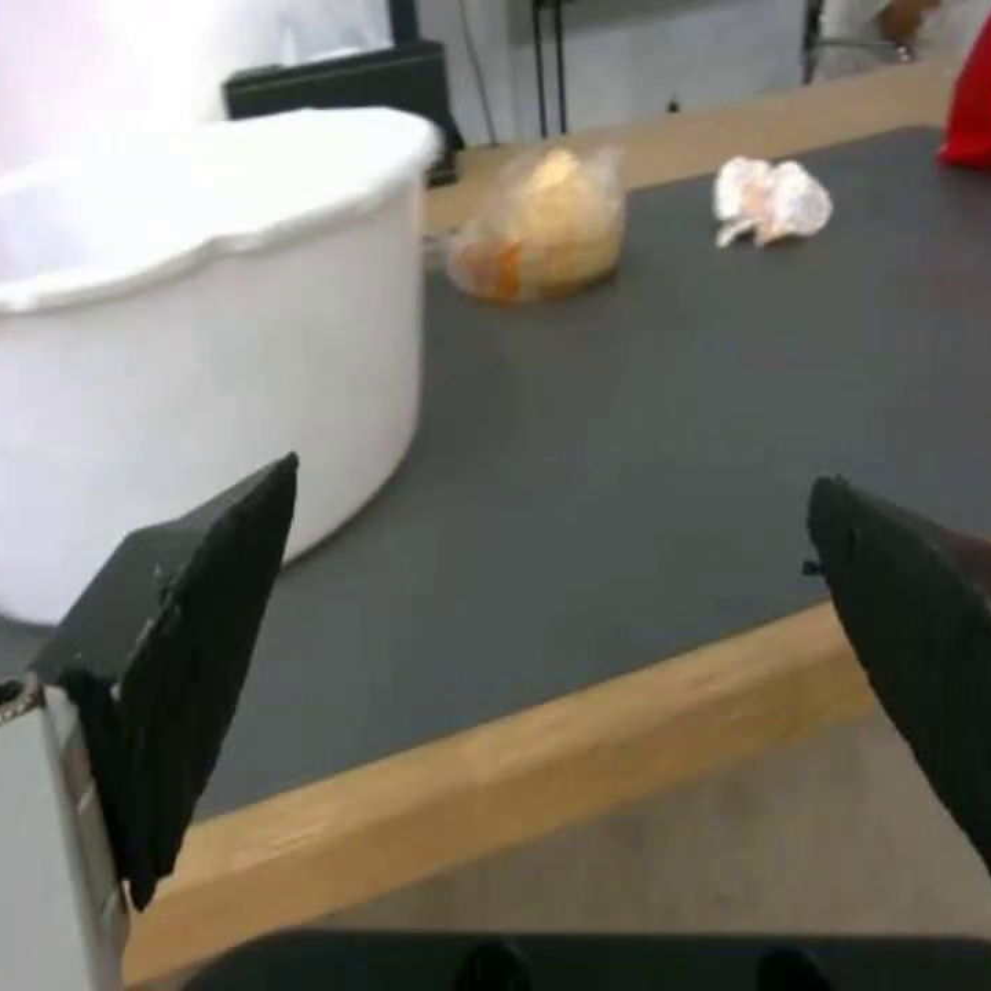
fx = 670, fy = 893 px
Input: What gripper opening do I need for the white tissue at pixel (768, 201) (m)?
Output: ~0.046 m.
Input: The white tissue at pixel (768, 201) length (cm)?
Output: ~6.9 cm.
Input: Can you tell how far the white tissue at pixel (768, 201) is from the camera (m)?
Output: ~0.411 m.
